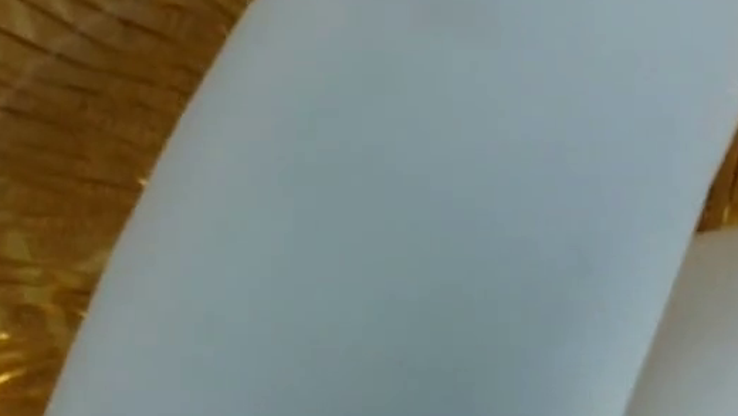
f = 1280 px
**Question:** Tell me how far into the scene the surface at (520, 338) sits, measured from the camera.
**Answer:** Around 10.8 centimeters

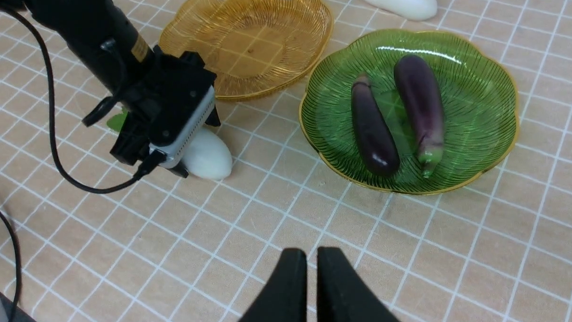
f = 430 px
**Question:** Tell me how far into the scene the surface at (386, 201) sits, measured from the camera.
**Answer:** Around 48.0 centimeters

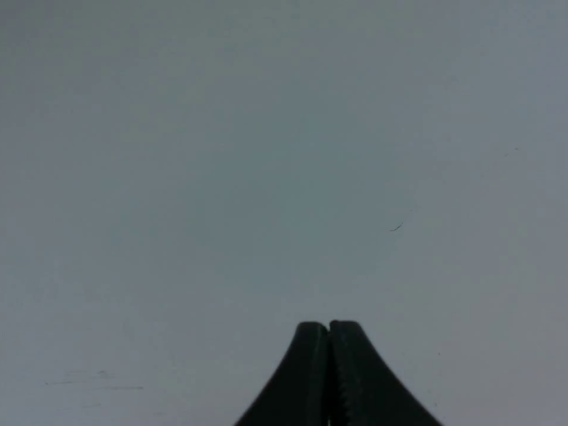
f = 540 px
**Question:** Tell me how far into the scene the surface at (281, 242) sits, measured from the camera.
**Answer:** Around 31.9 centimeters

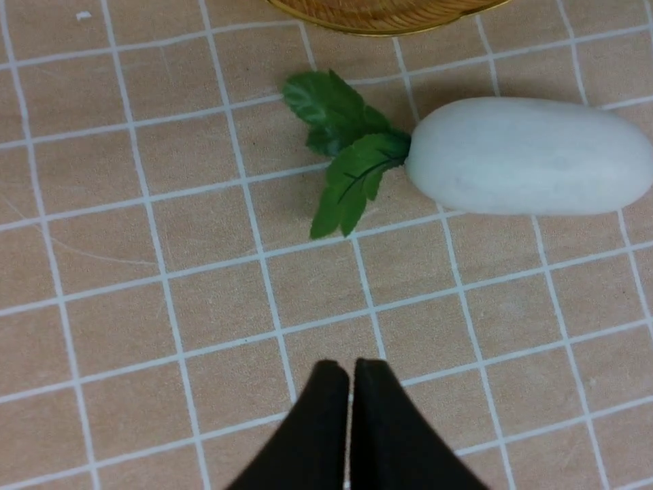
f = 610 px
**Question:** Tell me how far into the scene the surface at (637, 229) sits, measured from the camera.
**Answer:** Around 33.4 centimeters

